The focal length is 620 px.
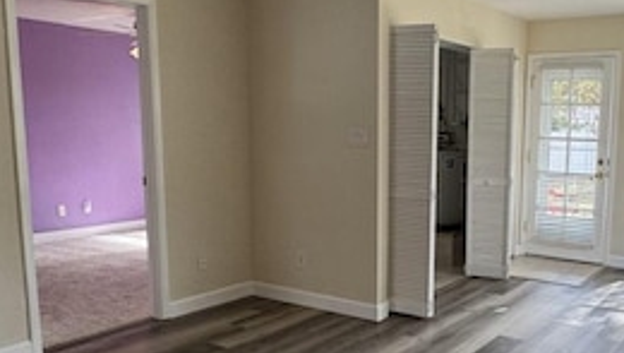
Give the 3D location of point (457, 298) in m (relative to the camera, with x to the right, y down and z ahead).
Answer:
(1.20, 1.00, 4.87)

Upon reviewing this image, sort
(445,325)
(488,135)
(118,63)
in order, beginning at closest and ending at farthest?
1. (445,325)
2. (488,135)
3. (118,63)

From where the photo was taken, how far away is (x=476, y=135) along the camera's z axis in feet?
18.1

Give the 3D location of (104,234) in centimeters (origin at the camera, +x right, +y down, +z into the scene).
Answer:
(-246, 74, 832)

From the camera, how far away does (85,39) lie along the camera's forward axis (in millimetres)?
8083

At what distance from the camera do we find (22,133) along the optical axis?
3.92 metres

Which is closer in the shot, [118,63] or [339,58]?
[339,58]

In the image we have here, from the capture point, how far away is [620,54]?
5572 millimetres

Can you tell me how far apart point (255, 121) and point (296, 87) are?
1.62 feet

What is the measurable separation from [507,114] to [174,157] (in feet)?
9.04

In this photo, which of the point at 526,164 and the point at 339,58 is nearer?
the point at 339,58

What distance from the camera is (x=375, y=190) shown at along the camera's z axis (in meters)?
4.31

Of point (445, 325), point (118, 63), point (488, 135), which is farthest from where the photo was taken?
point (118, 63)

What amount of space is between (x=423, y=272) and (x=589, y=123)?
2798mm

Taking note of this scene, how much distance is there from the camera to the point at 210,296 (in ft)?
16.1

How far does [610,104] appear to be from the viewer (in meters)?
5.64

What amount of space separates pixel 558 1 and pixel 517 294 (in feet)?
8.53

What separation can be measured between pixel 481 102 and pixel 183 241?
2780 millimetres

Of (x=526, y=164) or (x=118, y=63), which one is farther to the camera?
(x=118, y=63)

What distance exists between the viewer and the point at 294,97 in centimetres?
477

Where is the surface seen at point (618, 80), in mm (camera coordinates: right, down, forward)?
(2967, -939, 5587)

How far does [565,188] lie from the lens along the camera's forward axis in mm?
6072

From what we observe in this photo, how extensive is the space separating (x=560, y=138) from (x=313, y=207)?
297 centimetres
